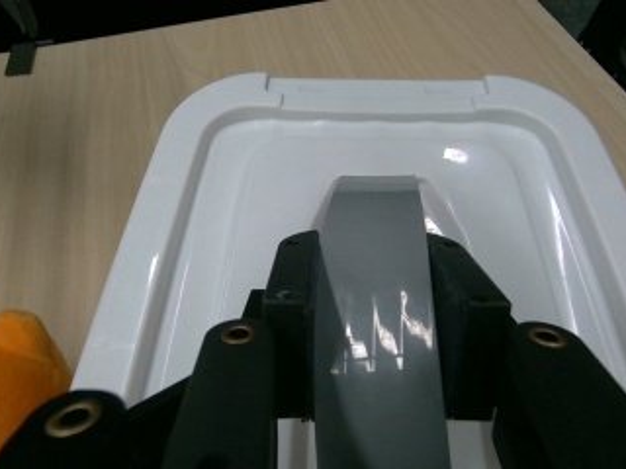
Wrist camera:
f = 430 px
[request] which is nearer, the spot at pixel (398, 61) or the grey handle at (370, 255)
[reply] The grey handle at (370, 255)
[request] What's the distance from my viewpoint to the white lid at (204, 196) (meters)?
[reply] About 0.152 meters
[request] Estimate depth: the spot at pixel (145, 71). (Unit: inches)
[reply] About 15.4 inches
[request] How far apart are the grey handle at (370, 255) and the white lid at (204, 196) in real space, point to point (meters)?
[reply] About 0.083 meters
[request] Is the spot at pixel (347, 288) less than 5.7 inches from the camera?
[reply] Yes
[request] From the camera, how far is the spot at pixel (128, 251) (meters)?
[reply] About 0.123 meters
